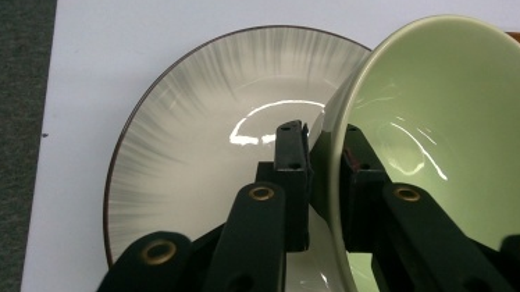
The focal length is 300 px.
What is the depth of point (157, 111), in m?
0.14
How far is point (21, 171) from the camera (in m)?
0.70
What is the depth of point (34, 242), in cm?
13.1
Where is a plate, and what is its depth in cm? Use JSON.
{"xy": [259, 79], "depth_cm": 17.5}
